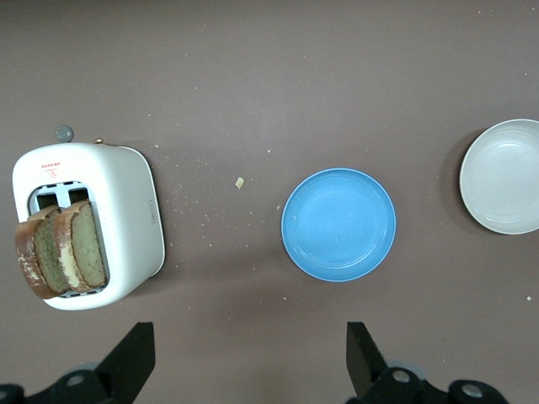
Input: In order to align with the toaster at (62,174), should the arm translate left or right? Reply in plain English.
Output: With respect to the fingers, the toaster at (62,174) is located on the left.
Input: How far to go forward till I'm level with the blue plate at (339,220)? Reply in plain English.
Output: Ignoring sideways offset, the blue plate at (339,220) is ahead of the fingertips along the gripper's axis by 416 mm.
Input: Looking at the image, is the outer slice at (76,235) situated on the gripper's left or right? Reply in plain English.
Output: Relative to my fingers, the outer slice at (76,235) is on my left.
Input: Does the blue plate at (339,220) lie left or right of the jaws? Reply in plain English.
Output: Horizontally, the blue plate at (339,220) is offset from the gripper to the right.
Input: Please report the up or down distance, in the wrist camera image, between the gripper's pointing line and the toaster at (62,174). Reply in plain English.
Output: To bring the jaws onto the toaster at (62,174) vertically in the wrist view, the gripper should travel 80 mm up.
Input: how far do I still have to push forward to be even with the outer slice at (76,235)
Reply in plain English.
Output: The gripper's remaining advance to be level with the outer slice at (76,235) is 213 mm.
Input: At what distance from the camera does the toaster at (62,174) appear? Reply in plain English.
Output: The distance between the lens and the toaster at (62,174) is 412 mm.
